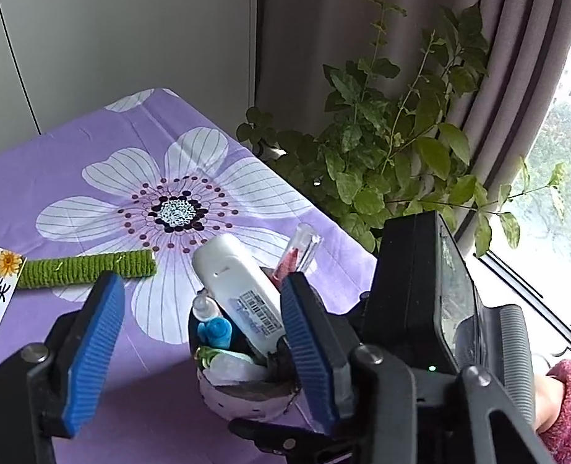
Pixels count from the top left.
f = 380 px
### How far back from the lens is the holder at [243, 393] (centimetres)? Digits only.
16.1

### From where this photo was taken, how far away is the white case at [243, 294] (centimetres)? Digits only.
17.1

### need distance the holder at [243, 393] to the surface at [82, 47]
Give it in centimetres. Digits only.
63.6

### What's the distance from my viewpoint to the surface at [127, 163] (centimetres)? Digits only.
38.1

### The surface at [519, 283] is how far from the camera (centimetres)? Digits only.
110.4

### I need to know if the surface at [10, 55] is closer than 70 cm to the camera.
yes

